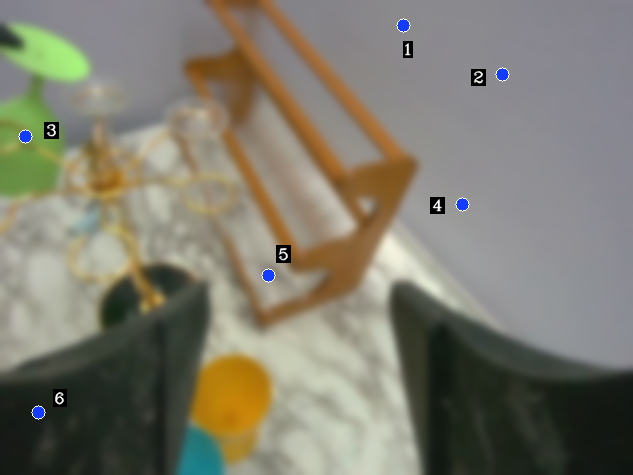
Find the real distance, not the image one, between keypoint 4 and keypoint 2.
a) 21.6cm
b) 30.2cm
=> a) 21.6cm
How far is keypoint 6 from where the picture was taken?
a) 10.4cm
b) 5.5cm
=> b) 5.5cm
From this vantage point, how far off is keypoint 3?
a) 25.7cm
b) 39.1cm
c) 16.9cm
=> b) 39.1cm
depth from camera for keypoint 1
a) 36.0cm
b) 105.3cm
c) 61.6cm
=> c) 61.6cm
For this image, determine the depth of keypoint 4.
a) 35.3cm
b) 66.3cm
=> b) 66.3cm
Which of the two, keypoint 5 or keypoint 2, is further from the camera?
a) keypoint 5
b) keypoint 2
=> a) keypoint 5
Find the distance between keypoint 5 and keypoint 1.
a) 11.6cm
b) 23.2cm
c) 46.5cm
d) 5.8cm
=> c) 46.5cm
